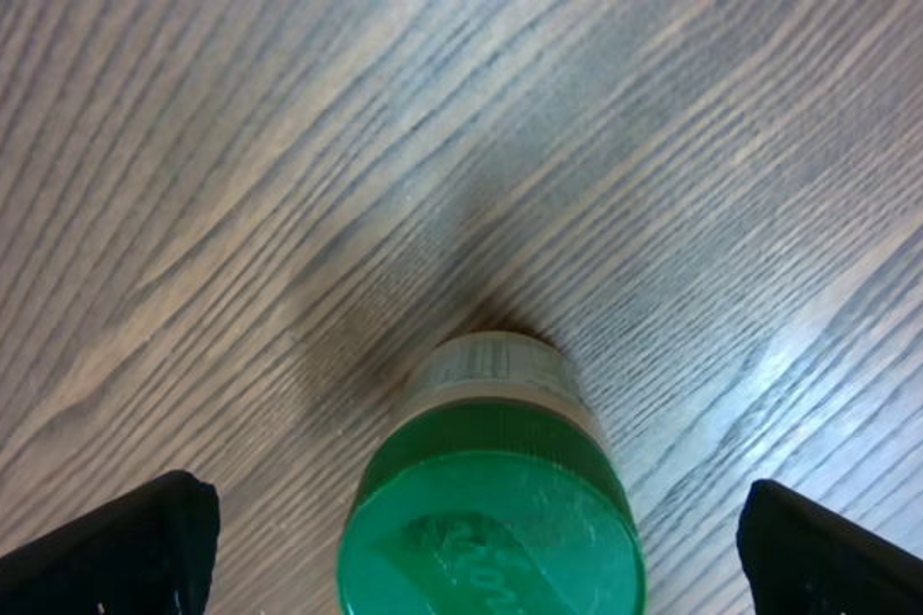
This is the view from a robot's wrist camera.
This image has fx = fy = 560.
<question>The gripper should point straight at the round container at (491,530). How far must it move in each in-plane direction in millimeters?</question>
<answer>Right 4 mm and down 11 mm.</answer>
<question>From where this photo was taken, how far away is the round container in millimeters?</question>
<answer>104 mm.</answer>
